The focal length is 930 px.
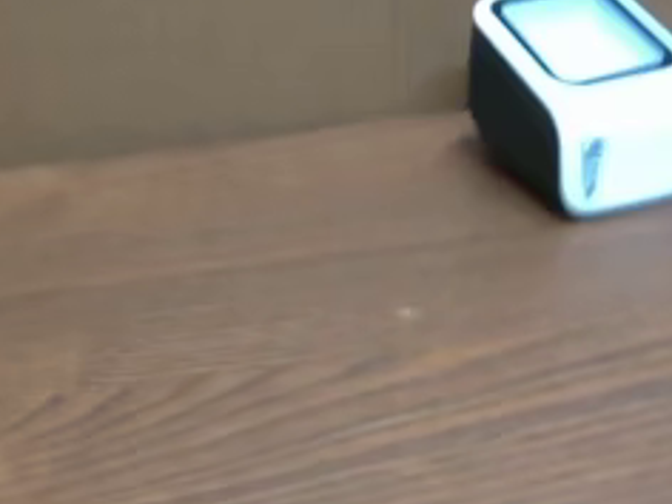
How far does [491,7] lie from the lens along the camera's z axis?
54.7 cm

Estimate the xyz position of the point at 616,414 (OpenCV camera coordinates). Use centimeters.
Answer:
(10.4, 6.2, 38.0)

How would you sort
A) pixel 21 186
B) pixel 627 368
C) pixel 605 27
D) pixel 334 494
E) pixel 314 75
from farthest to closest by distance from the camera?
pixel 314 75
pixel 21 186
pixel 605 27
pixel 627 368
pixel 334 494

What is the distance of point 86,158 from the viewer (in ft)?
2.049

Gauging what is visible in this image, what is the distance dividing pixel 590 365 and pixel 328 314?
113mm

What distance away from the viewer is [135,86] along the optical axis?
0.611m

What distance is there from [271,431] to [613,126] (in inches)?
9.56

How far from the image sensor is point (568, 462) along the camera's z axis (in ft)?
1.168

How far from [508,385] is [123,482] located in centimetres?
15.9

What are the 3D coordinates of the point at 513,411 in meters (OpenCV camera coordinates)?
(0.067, 0.062, 0.382)

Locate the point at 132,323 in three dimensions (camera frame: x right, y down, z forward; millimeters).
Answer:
(-99, 34, 439)

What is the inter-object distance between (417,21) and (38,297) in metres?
0.313

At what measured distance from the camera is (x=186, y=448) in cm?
36.1

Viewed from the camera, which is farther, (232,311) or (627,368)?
(232,311)

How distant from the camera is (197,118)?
0.628 meters

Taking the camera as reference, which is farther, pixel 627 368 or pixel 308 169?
pixel 308 169

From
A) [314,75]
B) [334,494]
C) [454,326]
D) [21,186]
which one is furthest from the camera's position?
[314,75]

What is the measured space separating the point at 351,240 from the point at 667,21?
0.956ft

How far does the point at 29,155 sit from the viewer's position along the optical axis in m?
0.620

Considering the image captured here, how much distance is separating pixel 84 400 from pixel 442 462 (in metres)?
0.149

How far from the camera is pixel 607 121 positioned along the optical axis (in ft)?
1.625

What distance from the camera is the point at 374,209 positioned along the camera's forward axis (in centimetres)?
53.2
